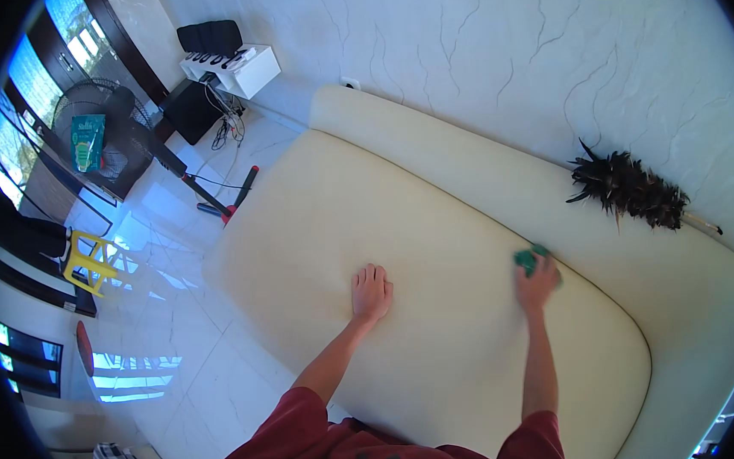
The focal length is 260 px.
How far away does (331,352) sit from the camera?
45.6 cm

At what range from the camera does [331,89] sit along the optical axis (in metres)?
0.818

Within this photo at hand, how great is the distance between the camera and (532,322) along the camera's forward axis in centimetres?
47.1

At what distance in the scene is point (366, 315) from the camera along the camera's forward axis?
1.884 feet

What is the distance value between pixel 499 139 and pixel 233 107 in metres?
1.626

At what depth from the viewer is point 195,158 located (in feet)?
4.738

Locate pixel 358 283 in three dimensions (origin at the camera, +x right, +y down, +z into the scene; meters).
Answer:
(-0.022, 0.128, 0.612)

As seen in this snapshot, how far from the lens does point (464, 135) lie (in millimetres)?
680

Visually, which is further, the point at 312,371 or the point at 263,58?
the point at 263,58

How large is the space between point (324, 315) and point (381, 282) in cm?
20.6

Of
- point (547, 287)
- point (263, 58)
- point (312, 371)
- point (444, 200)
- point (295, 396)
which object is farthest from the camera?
point (263, 58)

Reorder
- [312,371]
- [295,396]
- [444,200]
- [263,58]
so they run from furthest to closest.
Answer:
[263,58], [444,200], [312,371], [295,396]

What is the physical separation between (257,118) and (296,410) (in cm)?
156.1

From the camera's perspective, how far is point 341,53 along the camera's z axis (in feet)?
2.258

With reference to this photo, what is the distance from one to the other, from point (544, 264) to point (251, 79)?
118.0cm

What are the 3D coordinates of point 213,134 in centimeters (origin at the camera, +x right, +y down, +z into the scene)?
(-101.7, -61.3, 143.1)

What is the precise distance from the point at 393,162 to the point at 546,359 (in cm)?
65.6

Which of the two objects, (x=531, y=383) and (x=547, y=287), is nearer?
(x=531, y=383)

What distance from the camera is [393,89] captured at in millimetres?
713

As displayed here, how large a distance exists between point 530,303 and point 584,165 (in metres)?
0.341

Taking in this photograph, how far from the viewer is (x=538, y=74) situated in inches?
15.30

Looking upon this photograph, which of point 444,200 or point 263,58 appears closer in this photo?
point 444,200

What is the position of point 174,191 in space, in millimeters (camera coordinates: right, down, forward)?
(-1356, -261, 1458)
